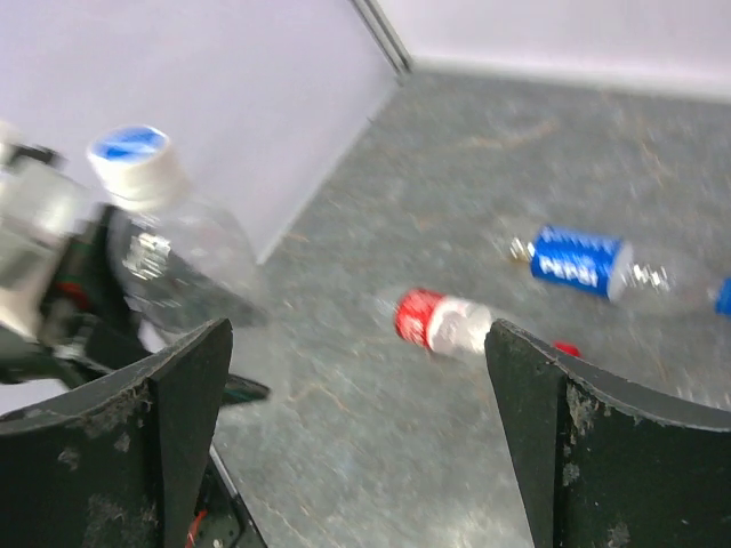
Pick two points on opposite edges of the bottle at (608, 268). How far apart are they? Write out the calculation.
Physical span ~ 5.7 cm
Edge pixels: (603, 297), (615, 237)
Apparent span = sqrt((615 - 603)**2 + (297 - 237)**2) = 61 px
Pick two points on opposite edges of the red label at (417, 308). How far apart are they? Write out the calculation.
Physical span ~ 6.0 cm
Edge pixels: (408, 340), (424, 289)
Apparent span = sqrt((424 - 408)**2 + (340 - 289)**2) = 53 px
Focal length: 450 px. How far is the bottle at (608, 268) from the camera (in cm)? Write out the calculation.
Distance from the camera = focal length * physical span / apparent span = 450 * 5.7 / 61 = 42.0 cm
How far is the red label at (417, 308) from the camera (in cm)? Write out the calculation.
Distance from the camera = focal length * physical span / apparent span = 450 * 6.0 / 53 = 50.9 cm
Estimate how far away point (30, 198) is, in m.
0.174
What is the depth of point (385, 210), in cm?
68.0
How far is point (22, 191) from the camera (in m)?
0.172
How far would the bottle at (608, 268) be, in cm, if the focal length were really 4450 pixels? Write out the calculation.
Distance from the camera = focal length * physical span / apparent span = 4450 * 5.7 / 61 = 415.8 cm
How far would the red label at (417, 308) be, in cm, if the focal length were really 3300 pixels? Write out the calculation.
Distance from the camera = focal length * physical span / apparent span = 3300 * 6.0 / 53 = 373.6 cm
